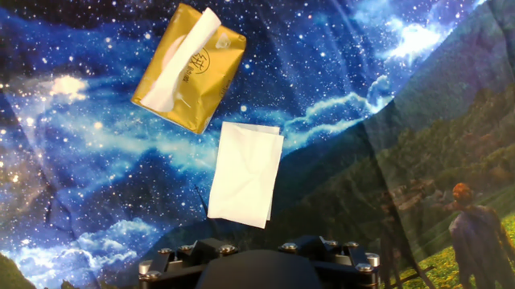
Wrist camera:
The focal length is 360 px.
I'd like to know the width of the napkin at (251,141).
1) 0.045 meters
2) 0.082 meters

2)

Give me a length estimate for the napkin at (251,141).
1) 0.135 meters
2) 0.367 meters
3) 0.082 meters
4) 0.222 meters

1)

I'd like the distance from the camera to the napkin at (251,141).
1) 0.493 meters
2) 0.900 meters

1)

